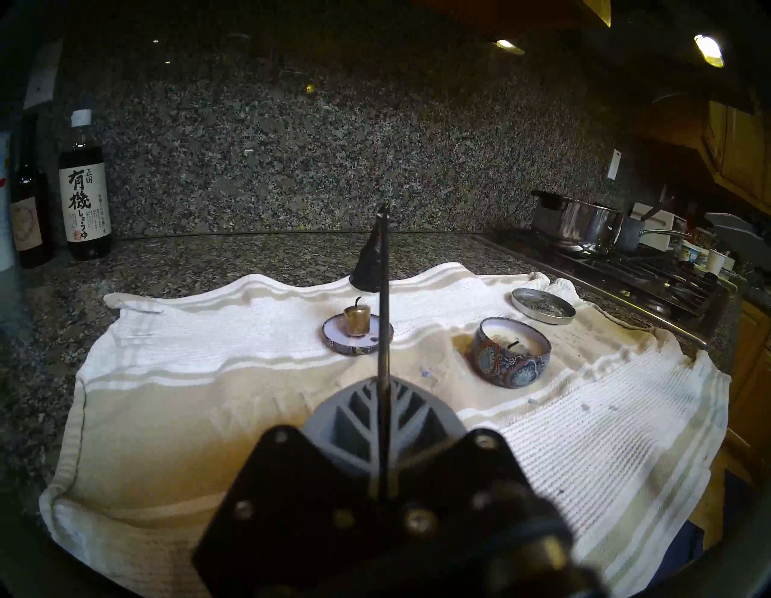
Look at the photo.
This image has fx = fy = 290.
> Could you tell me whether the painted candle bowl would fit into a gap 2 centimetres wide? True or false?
False
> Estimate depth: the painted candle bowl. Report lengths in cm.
20.6 centimetres
